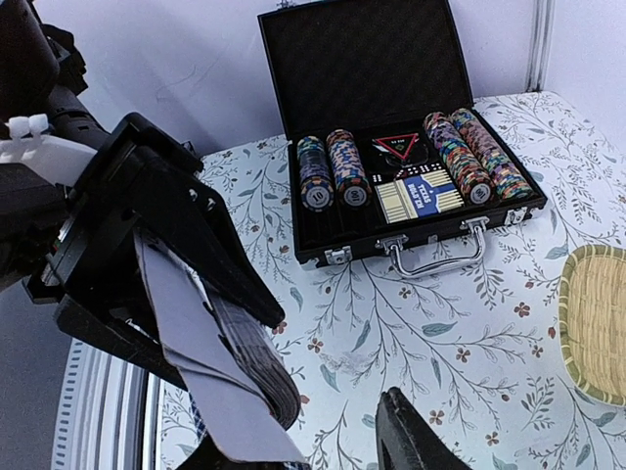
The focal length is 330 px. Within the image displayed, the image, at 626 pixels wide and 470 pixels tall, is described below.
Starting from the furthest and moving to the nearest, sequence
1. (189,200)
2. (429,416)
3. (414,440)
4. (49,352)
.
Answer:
1. (49,352)
2. (429,416)
3. (189,200)
4. (414,440)

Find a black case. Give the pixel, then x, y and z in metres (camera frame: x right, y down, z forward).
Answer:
[372,68], at (0.086, -0.245, 0.450)

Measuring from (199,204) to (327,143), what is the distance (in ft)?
1.095

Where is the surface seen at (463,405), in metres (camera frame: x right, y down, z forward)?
(0.128, 0.148, 0.241)

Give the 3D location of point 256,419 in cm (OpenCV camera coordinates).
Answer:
(-1.5, 4.8, 7.5)

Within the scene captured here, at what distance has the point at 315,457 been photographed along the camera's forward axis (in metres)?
0.240

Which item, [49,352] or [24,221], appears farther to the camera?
[49,352]

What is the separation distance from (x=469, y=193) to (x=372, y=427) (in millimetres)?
267

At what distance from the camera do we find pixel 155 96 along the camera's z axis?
54.3 centimetres

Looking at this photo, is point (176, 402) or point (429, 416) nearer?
point (429, 416)

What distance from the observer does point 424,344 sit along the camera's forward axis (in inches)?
11.27

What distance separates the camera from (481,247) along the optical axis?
1.050 ft

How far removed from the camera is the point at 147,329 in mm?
143

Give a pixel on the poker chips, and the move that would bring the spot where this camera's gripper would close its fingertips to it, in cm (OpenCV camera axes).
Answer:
(469, 162), offset (18.3, -13.6, 26.8)

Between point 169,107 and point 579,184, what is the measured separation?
69.5 centimetres

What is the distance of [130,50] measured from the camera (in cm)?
46.6

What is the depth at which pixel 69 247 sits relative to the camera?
11.0 cm

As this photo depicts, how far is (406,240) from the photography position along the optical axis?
0.336 m

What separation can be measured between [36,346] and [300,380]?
421 mm
